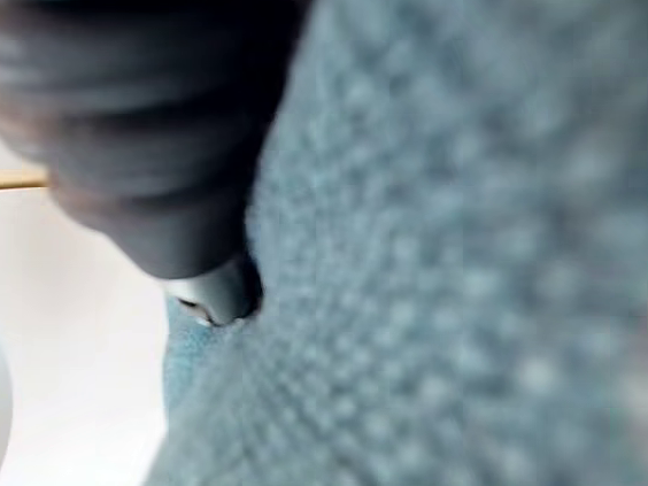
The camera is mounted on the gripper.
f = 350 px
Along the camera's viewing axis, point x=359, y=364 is 6.8 centimeters out.
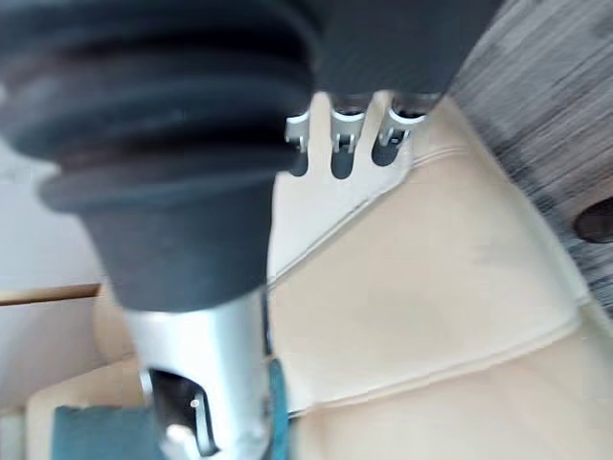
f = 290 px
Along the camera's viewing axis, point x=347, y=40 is 6.3 centimeters out.
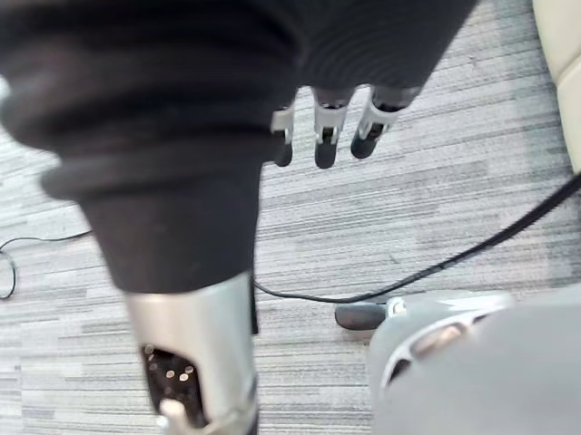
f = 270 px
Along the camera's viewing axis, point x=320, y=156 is 20.8 centimeters out.
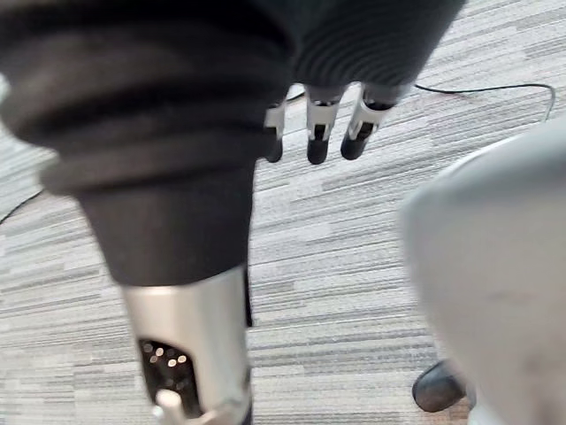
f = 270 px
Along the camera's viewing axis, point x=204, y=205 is 5.1 centimeters out.
